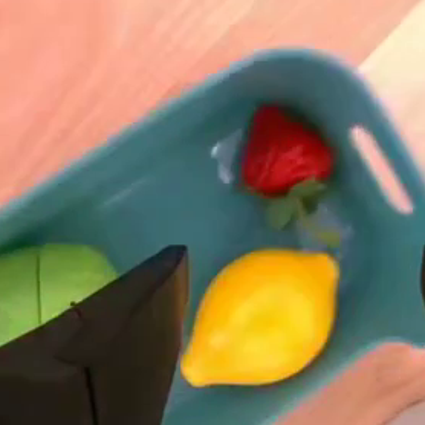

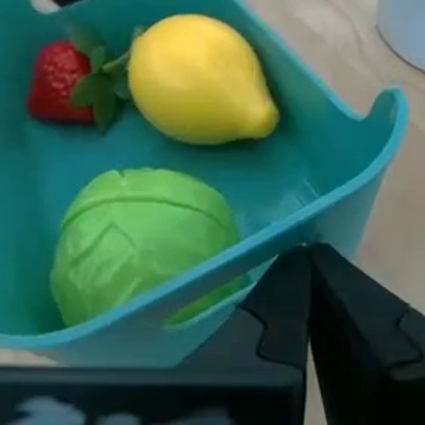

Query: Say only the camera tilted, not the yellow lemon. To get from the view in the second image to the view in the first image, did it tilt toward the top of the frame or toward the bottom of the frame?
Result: toward the top of the frame
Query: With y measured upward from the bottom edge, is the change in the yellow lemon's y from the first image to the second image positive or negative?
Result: positive
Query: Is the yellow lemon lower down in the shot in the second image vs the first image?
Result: no
